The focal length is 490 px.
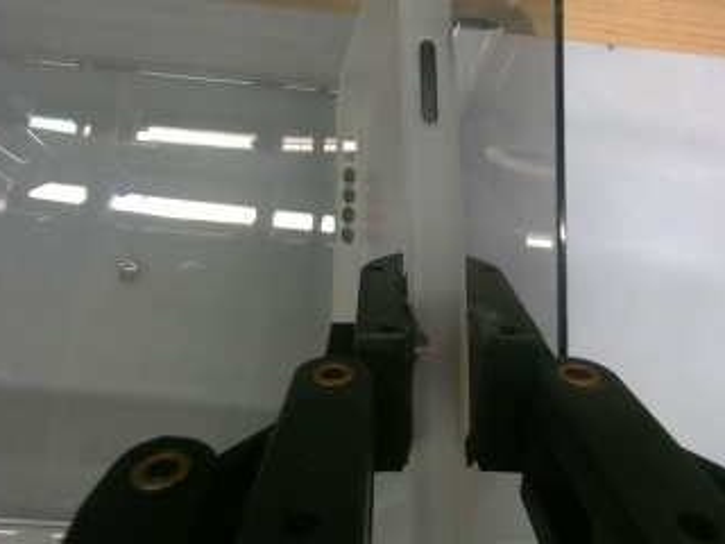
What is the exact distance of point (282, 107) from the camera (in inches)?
7.60

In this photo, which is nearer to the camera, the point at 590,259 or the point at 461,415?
the point at 461,415

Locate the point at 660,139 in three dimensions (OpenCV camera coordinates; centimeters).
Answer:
(12.3, -5.5, 19.8)

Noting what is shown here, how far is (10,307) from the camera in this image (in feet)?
0.57

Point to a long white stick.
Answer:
(406, 171)

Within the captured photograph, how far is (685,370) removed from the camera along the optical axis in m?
0.18

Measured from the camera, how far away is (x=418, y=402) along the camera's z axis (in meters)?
0.08

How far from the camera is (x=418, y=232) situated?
0.284 feet

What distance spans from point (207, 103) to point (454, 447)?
16.4 centimetres

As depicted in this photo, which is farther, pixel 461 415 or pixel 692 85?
pixel 692 85

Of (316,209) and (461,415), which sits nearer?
(461,415)

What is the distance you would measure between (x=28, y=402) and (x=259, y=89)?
5.45 inches

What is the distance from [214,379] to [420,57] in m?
0.13

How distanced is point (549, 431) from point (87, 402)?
0.16 meters

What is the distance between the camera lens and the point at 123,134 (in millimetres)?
188

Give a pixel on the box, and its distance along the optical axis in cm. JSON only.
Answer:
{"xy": [125, 282], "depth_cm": 17.6}

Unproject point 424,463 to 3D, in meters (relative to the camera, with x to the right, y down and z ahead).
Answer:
(0.011, 0.033, 0.083)

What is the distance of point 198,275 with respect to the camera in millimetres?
177

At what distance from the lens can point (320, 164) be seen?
18.9 centimetres
